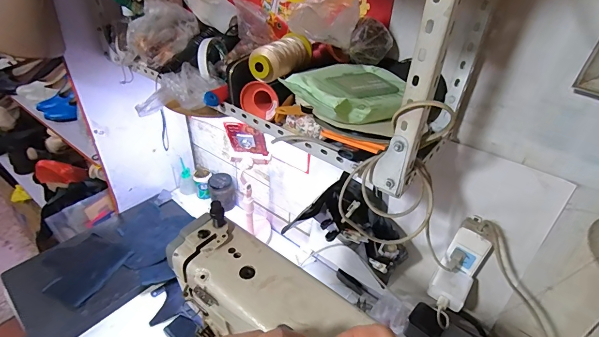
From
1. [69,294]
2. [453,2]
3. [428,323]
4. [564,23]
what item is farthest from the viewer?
[69,294]

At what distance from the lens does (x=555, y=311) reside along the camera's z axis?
537 mm

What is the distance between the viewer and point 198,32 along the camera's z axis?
26.35 inches

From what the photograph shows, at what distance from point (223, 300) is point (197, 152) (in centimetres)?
81.2

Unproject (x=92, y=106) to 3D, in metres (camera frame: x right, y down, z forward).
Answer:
(-0.475, -0.143, 0.793)

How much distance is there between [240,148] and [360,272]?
15.39 inches

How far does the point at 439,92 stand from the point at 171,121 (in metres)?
0.737

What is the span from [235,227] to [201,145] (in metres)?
0.695

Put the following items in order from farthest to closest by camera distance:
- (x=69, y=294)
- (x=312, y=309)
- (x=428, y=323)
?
(x=69, y=294) > (x=428, y=323) > (x=312, y=309)

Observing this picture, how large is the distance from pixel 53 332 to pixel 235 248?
587mm

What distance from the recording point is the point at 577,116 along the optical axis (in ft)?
1.337

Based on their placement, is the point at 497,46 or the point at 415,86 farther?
the point at 497,46

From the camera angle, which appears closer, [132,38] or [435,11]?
[435,11]

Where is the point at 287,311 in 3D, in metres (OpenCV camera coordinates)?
(-0.010, 0.128, 0.306)

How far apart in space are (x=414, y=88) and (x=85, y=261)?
2.783 ft

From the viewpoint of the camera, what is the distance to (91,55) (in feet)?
2.423

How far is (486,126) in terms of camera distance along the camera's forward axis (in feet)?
1.577

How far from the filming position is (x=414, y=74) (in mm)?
324

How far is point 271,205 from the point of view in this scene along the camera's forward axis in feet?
3.047

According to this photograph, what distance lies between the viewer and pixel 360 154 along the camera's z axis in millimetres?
406

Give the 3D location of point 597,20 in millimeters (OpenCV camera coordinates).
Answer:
(319, -159, 357)

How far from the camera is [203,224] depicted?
1.251 feet

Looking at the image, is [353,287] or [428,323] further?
[353,287]
